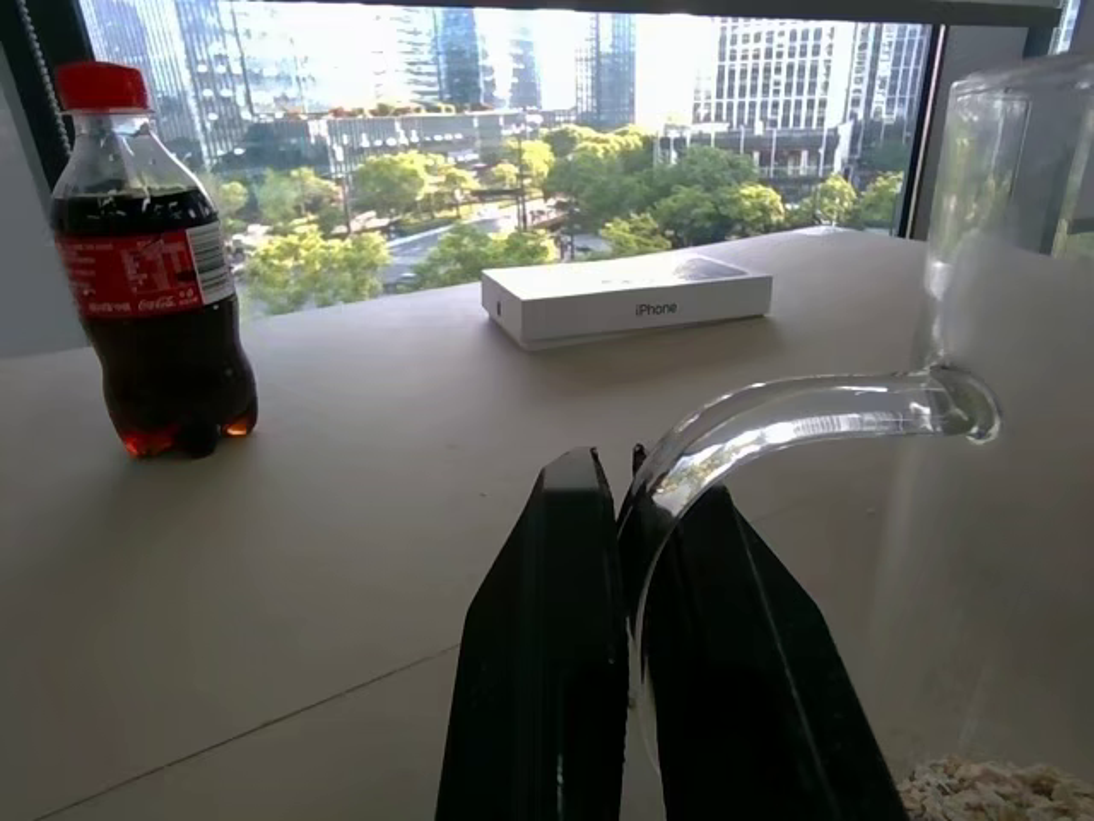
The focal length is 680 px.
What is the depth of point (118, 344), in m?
0.257
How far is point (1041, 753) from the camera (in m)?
0.133
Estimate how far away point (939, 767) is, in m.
0.130
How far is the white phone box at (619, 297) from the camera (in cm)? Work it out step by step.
Actual size ≈ 18.9 cm
Edge pixels: (485, 312), (771, 282)
Apparent size = √((771 − 485)² + (312 − 282)²) = 288 px
Distance from the camera = focal length × actual size / apparent size = 680 × 18.9 / 288 = 44.6 cm
